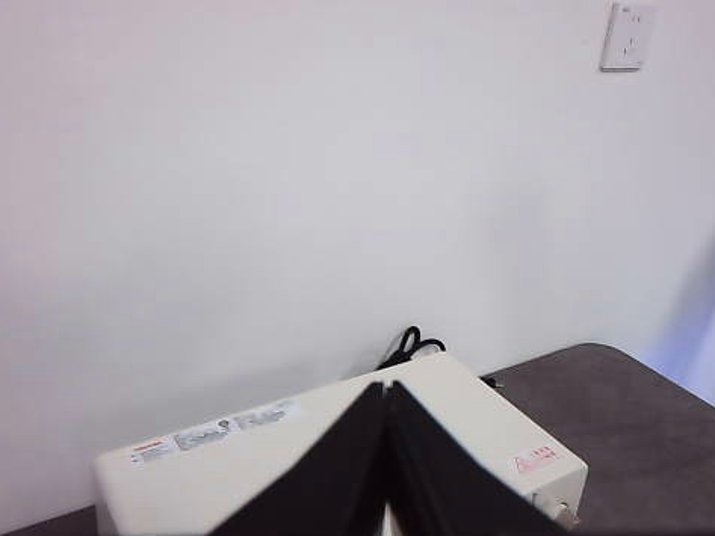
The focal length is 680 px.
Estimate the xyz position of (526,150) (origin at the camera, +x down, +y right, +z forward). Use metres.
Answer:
(-0.161, 0.231, 0.928)

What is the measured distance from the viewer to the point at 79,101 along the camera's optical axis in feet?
2.030

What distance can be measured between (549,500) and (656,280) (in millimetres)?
787

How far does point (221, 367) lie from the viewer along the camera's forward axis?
0.817 metres

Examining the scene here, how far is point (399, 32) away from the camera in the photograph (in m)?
0.754

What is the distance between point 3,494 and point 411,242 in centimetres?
54.0

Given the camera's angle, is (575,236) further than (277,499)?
Yes

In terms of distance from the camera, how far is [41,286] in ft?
2.190

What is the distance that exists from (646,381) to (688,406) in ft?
0.256

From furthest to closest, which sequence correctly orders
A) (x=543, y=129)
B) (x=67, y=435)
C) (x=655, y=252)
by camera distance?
(x=655, y=252)
(x=543, y=129)
(x=67, y=435)

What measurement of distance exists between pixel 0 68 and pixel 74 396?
0.337 metres

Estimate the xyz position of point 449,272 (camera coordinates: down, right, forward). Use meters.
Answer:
(0.006, 0.129, 0.951)

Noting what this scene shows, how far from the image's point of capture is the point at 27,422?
719mm

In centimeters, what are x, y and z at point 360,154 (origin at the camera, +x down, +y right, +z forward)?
(-13.2, 0.4, 79.5)

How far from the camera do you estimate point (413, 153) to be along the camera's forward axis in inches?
32.79

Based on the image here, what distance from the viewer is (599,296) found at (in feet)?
3.816

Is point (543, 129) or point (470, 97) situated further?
point (543, 129)

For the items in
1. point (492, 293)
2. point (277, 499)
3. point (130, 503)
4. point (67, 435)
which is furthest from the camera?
point (492, 293)

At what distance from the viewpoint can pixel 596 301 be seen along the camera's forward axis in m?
1.165

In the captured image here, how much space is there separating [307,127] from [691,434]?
698 millimetres

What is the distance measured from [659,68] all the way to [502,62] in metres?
0.313

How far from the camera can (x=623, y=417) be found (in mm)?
997

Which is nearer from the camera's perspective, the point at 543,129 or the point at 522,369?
the point at 543,129
